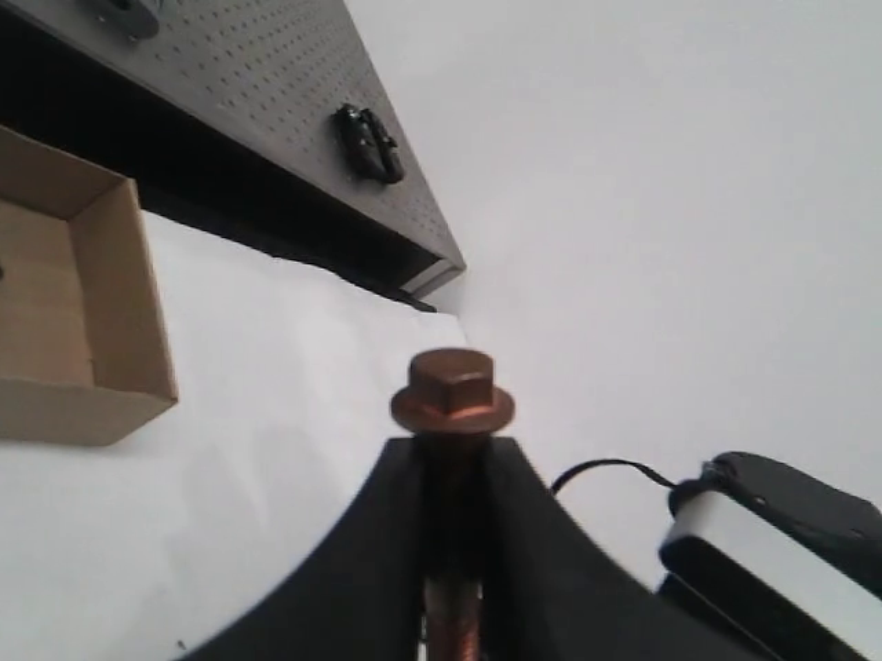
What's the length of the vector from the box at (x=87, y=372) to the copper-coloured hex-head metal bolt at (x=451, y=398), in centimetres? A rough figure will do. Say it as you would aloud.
Thirty-three centimetres

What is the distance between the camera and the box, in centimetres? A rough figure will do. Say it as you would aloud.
Thirty-seven centimetres

